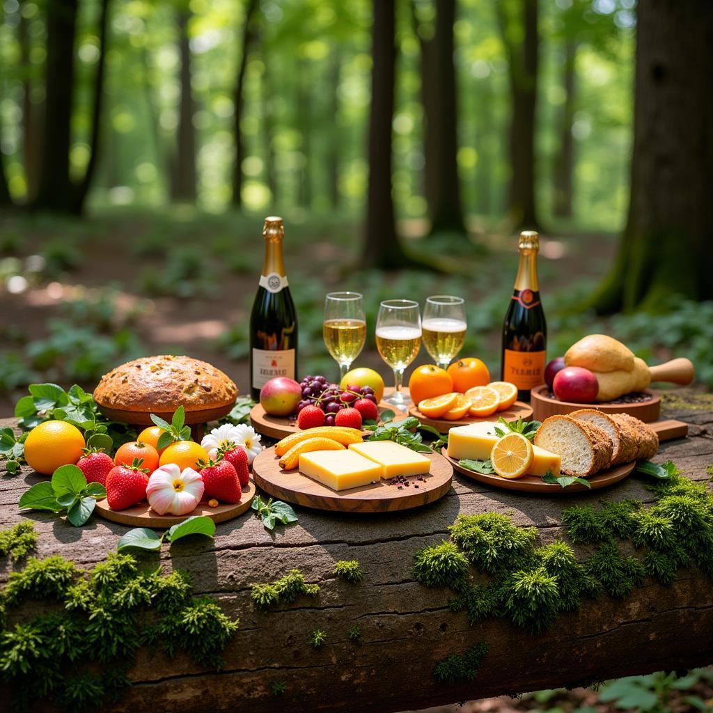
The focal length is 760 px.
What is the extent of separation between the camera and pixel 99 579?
200 cm

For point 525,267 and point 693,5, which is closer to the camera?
point 525,267

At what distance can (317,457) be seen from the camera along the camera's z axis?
237 cm

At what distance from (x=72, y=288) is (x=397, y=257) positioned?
452cm

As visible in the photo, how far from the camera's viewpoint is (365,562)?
7.16 feet

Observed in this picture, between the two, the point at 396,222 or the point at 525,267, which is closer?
the point at 525,267

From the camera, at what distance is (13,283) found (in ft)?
31.9

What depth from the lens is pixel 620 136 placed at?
4041 centimetres

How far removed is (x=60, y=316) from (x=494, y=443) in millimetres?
7526

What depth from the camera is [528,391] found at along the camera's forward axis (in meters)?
3.26

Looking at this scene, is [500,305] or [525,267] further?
[500,305]

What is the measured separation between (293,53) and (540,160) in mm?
11501

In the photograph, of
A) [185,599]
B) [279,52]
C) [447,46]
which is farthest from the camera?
[279,52]

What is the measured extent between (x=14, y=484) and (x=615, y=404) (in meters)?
2.22

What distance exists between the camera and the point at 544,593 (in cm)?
220

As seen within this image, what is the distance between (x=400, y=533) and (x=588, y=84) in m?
34.5

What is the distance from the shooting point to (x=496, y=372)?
709 centimetres

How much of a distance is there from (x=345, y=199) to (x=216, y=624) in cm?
3889

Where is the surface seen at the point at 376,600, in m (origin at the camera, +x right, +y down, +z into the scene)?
(0.06, 0.68, 2.14)

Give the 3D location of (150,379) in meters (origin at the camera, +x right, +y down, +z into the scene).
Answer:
(-0.75, 0.08, 2.77)

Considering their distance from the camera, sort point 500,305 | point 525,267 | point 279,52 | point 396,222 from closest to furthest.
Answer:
point 525,267 < point 500,305 < point 396,222 < point 279,52

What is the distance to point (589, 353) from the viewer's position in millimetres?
3043

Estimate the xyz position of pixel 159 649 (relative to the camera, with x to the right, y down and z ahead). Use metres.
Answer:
(-0.51, 0.76, 1.98)
